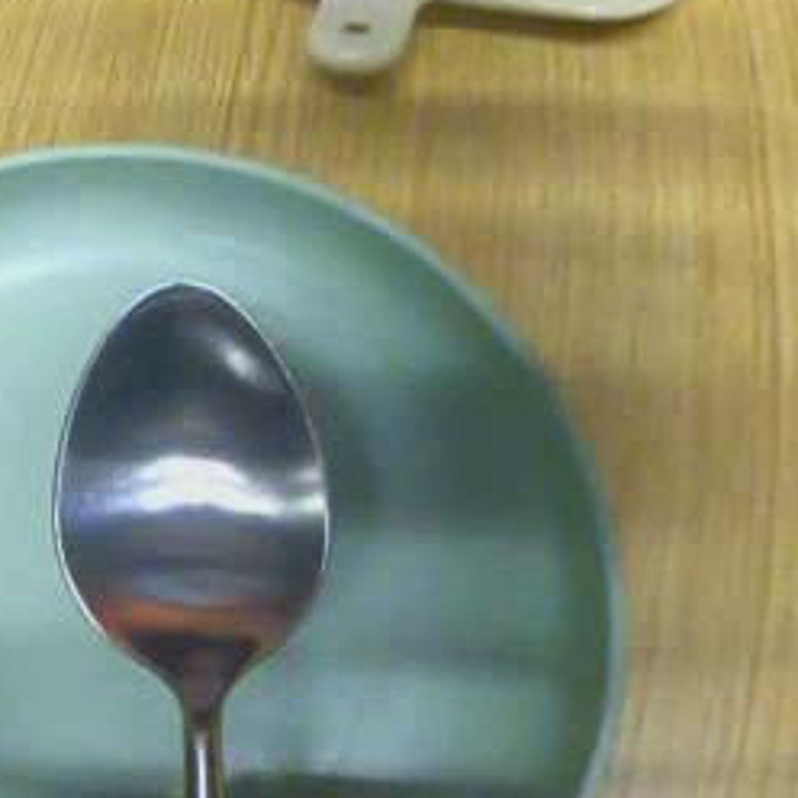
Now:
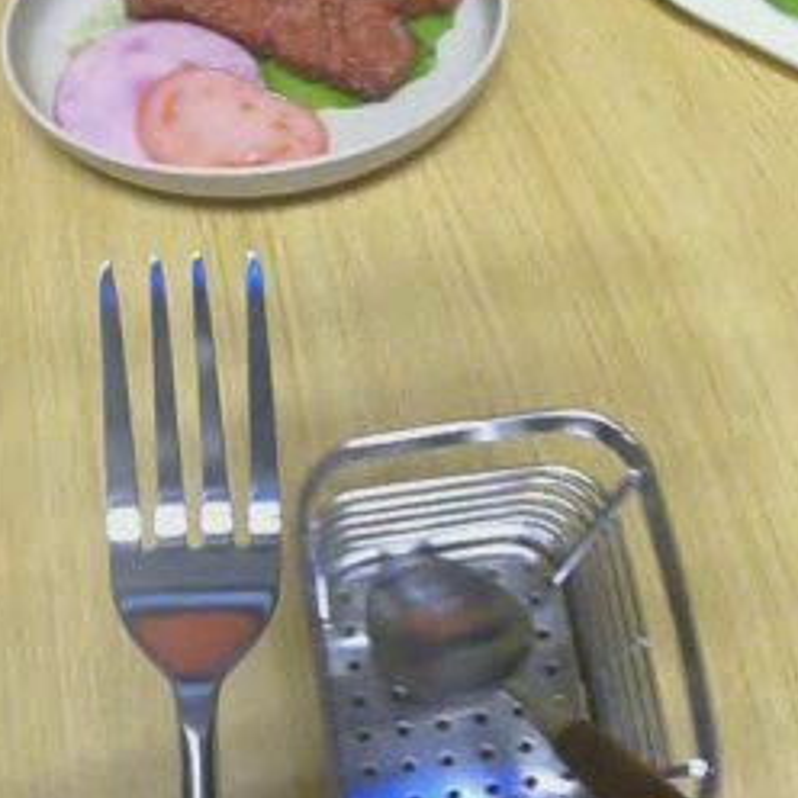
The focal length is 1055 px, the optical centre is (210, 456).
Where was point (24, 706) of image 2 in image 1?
out of view
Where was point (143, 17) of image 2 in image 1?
out of view
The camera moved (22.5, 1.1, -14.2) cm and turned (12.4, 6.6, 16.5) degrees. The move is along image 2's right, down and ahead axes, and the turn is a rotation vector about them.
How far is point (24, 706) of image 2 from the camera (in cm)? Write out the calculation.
Same point in image 1: out of view, so can't triangulate
Depth by eye: about 31.8 cm
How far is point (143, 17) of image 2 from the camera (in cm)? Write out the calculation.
Same point in image 1: out of view, so can't triangulate
Depth by eye: about 42.2 cm
